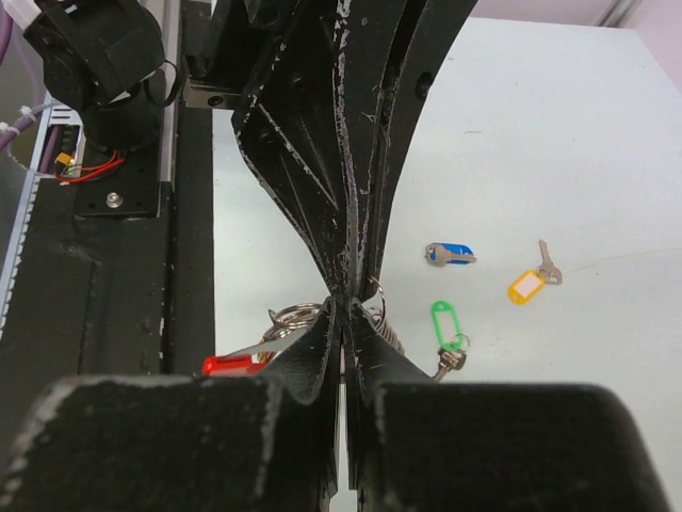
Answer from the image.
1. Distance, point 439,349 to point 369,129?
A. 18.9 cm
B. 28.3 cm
B
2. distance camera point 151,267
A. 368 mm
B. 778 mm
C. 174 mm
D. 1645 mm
A
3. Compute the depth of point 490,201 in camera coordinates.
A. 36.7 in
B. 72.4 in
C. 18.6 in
C
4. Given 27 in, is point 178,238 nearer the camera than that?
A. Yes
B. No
A
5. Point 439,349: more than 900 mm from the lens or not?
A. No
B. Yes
A
